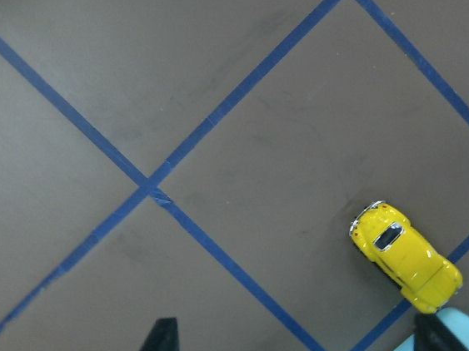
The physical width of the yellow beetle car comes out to 4.3 cm.
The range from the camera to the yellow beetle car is 31.4 cm.
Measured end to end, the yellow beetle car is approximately 10.3 cm.
